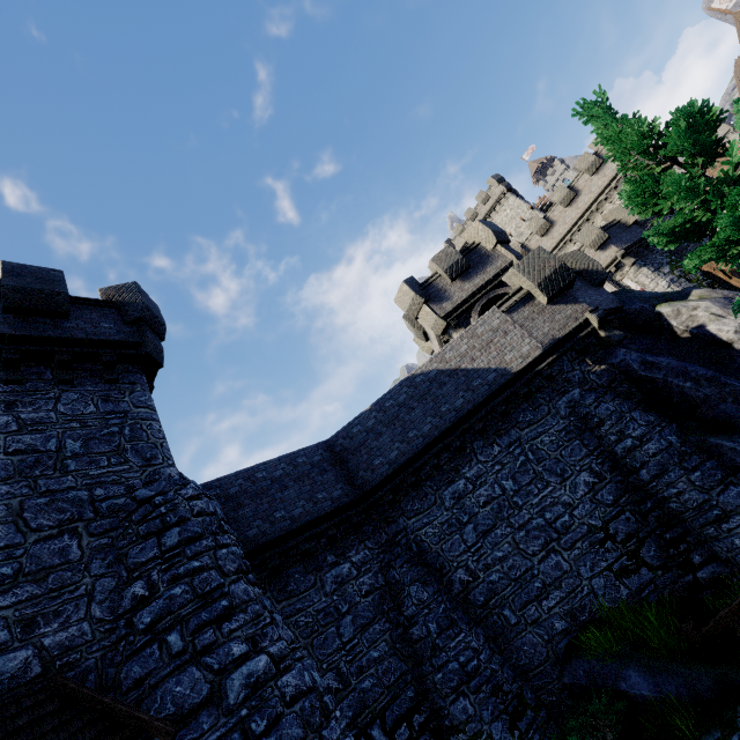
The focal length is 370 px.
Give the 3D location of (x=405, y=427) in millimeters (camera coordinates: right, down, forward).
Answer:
(1288, 2091, 13516)

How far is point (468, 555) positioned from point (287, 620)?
5.73m

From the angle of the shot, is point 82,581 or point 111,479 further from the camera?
point 111,479

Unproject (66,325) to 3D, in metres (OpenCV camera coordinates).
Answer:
(-8.55, -1.25, 10.42)

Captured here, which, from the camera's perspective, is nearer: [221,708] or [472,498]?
[221,708]

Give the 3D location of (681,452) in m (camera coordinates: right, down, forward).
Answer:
(8.51, 2.26, 10.11)

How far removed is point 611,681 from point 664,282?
26771 millimetres

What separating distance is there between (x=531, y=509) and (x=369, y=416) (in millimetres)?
6243

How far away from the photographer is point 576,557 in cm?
1088

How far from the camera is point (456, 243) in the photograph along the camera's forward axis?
2144 inches

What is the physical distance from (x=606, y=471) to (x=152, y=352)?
14545 mm

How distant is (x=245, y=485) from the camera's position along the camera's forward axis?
12.0m

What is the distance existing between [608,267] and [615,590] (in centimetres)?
2514

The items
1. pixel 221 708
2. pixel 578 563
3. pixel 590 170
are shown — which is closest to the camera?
pixel 221 708

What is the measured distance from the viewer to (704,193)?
337 inches

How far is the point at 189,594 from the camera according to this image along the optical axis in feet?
23.2

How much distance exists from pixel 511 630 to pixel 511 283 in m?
11.8

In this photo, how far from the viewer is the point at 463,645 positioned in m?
10.0

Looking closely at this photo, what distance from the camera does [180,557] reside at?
7.61m

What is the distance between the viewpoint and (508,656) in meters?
10.5

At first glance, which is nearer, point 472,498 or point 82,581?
point 82,581

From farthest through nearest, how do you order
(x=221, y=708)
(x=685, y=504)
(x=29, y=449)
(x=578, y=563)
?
(x=578, y=563) > (x=685, y=504) > (x=29, y=449) > (x=221, y=708)

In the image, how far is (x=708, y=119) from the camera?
857 centimetres
